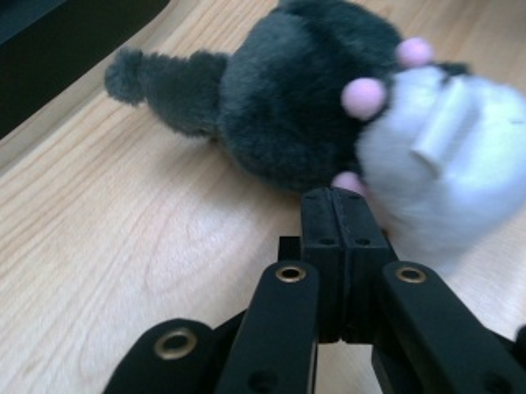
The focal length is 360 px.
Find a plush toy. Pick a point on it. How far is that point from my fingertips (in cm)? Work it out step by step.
Where the fingertips would meet: pixel (324, 220), depth ~ 11.4 cm
Plush toy: pixel (452, 142), depth ~ 8.6 cm
Ahead = object depth - fingertip depth = 8.6 - 11.4 = -2.8 cm
Right of the fingertips ~ 2.9 cm
Down from the fingertips ~ -2.1 cm
Distance = sqrt(ahead**2 + right**2 + down**2) = sqrt((-2.8)**2 + 2.9**2 + (-2.1)**2) = 4.5 cm
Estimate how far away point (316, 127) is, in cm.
10.4
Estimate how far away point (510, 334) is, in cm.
11.2
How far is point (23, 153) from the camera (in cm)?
14.1
